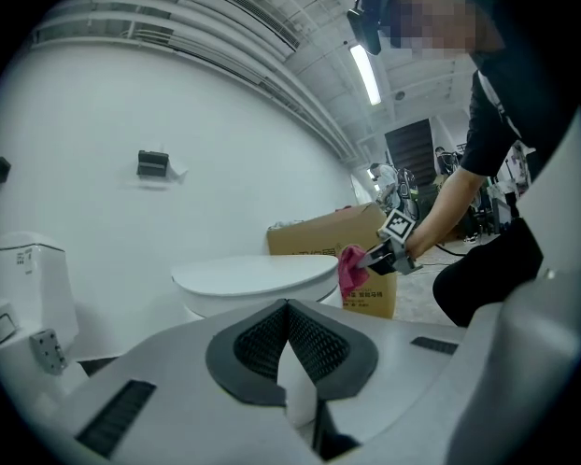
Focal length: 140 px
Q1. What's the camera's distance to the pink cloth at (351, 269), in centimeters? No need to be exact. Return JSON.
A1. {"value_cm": 37}

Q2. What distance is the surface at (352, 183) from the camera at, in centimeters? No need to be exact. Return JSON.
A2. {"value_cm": 394}

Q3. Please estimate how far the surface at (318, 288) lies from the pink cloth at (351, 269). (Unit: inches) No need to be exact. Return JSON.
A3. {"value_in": 9}

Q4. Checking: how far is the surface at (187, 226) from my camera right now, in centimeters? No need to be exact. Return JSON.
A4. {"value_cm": 68}

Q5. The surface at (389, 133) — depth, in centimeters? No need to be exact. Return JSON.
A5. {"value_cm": 256}

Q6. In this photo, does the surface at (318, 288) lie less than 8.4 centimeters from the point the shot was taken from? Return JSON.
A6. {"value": false}

